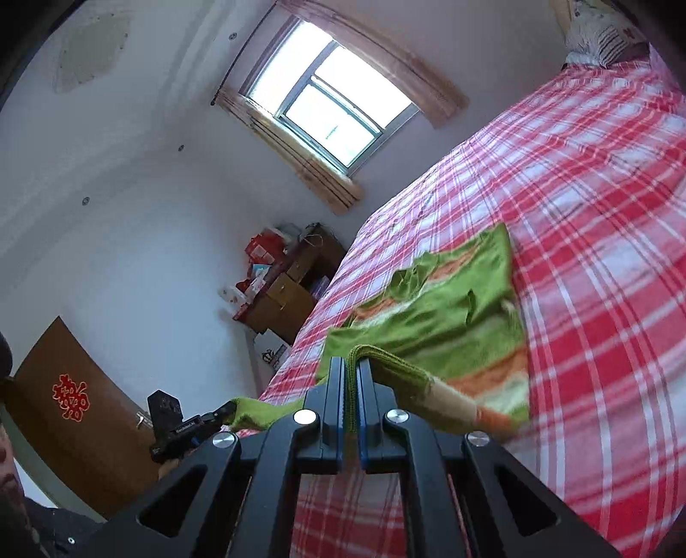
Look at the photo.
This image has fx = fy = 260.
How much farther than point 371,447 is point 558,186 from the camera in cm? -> ~22.6 centimetres
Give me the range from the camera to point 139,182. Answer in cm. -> ~195.0 centimetres
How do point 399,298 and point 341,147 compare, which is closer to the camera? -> Point 399,298
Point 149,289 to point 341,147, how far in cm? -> ~210.6 centimetres
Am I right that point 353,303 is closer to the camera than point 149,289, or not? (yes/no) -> Yes
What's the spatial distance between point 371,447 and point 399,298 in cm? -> ~46.8 centimetres
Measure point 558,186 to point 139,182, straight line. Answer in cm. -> ~319.9 centimetres
